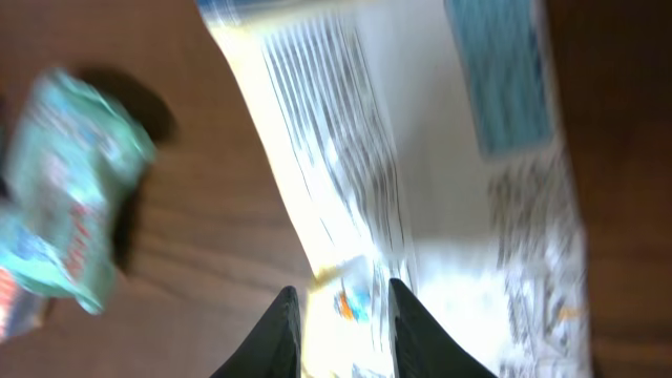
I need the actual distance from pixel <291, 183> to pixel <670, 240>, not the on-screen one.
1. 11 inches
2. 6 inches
2. 6 inches
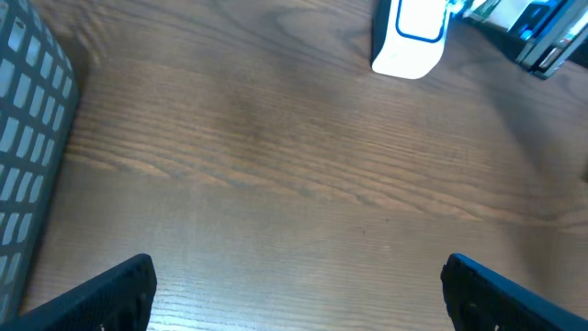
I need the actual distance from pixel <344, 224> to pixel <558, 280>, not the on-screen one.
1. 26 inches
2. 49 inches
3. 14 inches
3. 14 inches
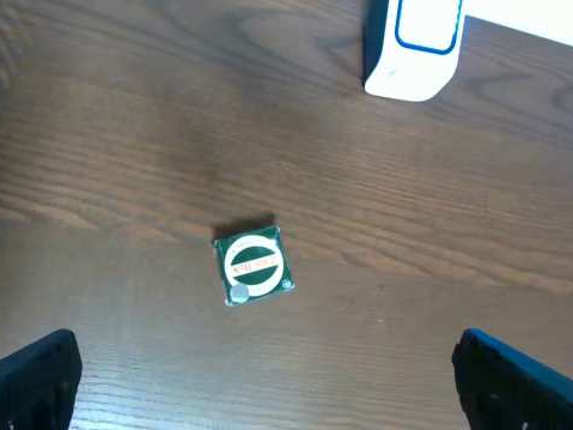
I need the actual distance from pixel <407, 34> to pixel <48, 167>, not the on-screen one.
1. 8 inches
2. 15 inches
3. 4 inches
2. 15 inches
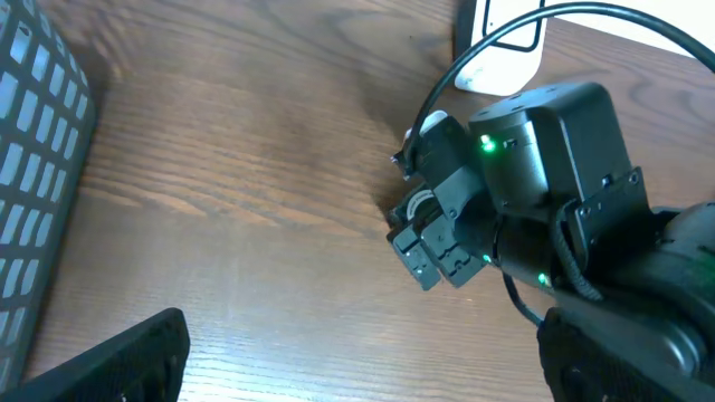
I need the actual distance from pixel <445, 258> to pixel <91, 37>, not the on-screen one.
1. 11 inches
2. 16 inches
2. 16 inches
